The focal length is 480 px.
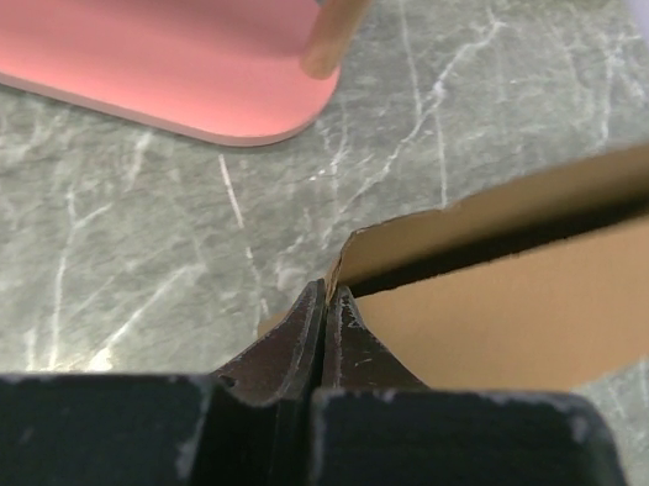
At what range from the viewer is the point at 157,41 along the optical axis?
1.196ft

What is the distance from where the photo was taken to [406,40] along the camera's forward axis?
1.589 feet

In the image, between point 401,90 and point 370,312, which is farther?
point 401,90

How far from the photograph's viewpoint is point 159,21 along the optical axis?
1.213 ft

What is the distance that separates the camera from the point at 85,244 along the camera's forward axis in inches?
13.19

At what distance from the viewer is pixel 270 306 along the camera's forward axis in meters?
0.361

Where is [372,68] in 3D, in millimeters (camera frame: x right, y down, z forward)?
(46, -168, 459)

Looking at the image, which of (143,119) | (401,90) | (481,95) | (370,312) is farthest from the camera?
(481,95)

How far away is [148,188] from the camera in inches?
14.14

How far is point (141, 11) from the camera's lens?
368 mm

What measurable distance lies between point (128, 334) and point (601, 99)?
567 millimetres

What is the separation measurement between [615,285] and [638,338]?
0.086 feet

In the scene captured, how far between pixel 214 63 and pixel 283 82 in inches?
2.14

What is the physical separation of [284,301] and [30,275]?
0.168 meters

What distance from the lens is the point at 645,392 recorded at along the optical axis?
445 millimetres

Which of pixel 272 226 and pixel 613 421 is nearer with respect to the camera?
pixel 272 226

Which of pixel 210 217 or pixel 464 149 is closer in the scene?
pixel 210 217

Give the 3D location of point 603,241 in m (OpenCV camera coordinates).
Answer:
(0.118, -0.001, 0.196)

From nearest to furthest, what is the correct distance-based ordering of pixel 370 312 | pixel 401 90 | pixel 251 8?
pixel 370 312
pixel 251 8
pixel 401 90

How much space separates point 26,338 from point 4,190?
101 millimetres

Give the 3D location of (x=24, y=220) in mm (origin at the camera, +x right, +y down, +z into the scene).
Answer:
(-199, -15, 328)

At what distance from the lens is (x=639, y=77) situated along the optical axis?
59.6cm

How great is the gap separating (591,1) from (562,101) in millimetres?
196
